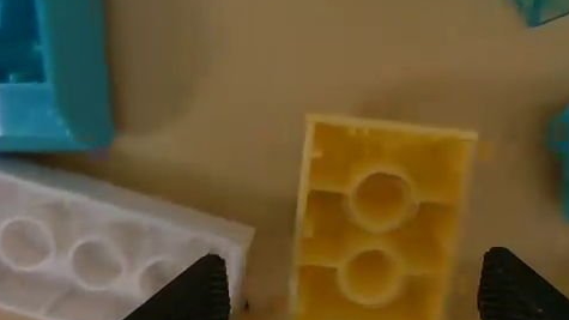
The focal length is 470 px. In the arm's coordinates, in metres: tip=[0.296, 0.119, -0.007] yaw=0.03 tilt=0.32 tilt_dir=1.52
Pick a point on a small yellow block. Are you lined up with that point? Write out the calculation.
Small yellow block: pixel (375, 265)
Where the gripper would land: (356, 277)
Gap right in the picture ≈ 0.003 m
Gap up in the picture ≈ 0.005 m
Picture right, in the arm's axes = (cos(yaw), sin(yaw)) = (cos(0.03), sin(0.03)) = (1.000, 0.030)
Picture up, in the arm's axes = (-sin(yaw), cos(yaw)) = (-0.030, 1.000)
Move = gap right · picture right + gap up · picture up = 0.003 · (1.000, 0.030) + 0.005 · (-0.030, 1.000) = (0.003, 0.005) m
Goal = tip + move = (0.296, 0.119) + (0.003, 0.005) = (0.299, 0.124) m
Length of the move = √(0.003² + 0.005²) = 0.006 m
Lined up (within 0.02 m)? 0.006 < 0.02, so yes
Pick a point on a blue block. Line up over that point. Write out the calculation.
Blue block: pixel (76, 18)
Where the gripper would land: (356, 277)
Gap right in the picture ≈ -0.057 m
Gap up in the picture ≈ 0.052 m
Picture right, in the arm's axes = (cos(yaw), sin(yaw)) = (cos(0.03), sin(0.03)) = (1.000, 0.030)
Picture up, in the arm's axes = (-sin(yaw), cos(yaw)) = (-0.030, 1.000)
Move = gap right · picture right + gap up · picture up = -0.057 · (1.000, 0.030) + 0.052 · (-0.030, 1.000) = (-0.059, 0.050) m
Goal = tip + move = (0.296, 0.119) + (-0.059, 0.050) = (0.237, 0.169) m
Length of the move = √((-0.059)² + 0.050²) = 0.077 m
Lined up already (within 0.02 m)? 0.077 ≥ 0.02, so no
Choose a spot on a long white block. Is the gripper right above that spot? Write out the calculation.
Long white block: pixel (92, 263)
Where the gripper would land: (356, 277)
Gap right in the picture ≈ -0.062 m
Gap up in the picture ≈ -0.004 m
Picture right, in the arm's axes = (cos(yaw), sin(yaw)) = (cos(0.03), sin(0.03)) = (1.000, 0.030)
Picture up, in the arm's axes = (-sin(yaw), cos(yaw)) = (-0.030, 1.000)
Move = gap right · picture right + gap up · picture up = -0.062 · (1.000, 0.030) + (-0.004) · (-0.030, 1.000) = (-0.062, -0.006) m
Goal = tip + move = (0.296, 0.119) + (-0.062, -0.006) = (0.234, 0.113) m
Length of the move = √((-0.062)² + (-0.006)²) = 0.062 m
Lined up (within 0.02 m)? 0.062 ≥ 0.02, so no
